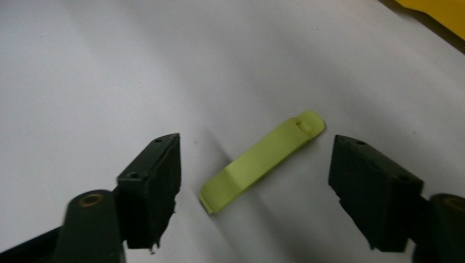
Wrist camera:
The real-world length of the flat yellow-green plastic strip comes to approximately 70 mm.
The true width of the flat yellow-green plastic strip is 14 mm.
The z-distance from the camera to the flat yellow-green plastic strip is 106 mm.
